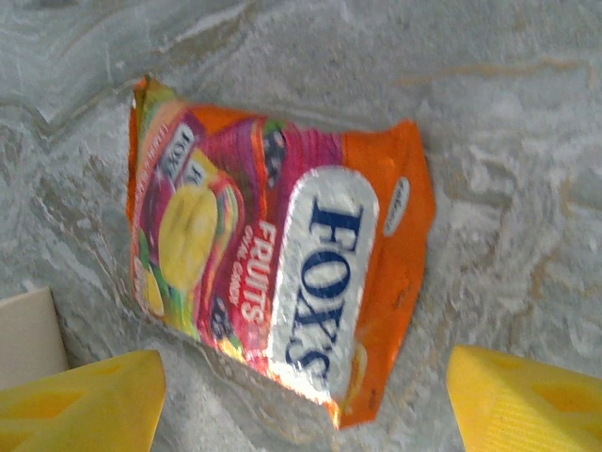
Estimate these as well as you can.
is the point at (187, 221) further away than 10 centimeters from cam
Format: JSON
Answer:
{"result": true}
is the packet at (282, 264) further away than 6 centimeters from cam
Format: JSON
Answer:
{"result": true}
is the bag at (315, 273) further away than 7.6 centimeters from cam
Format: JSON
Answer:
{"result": true}
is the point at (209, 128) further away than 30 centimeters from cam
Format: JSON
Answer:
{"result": false}
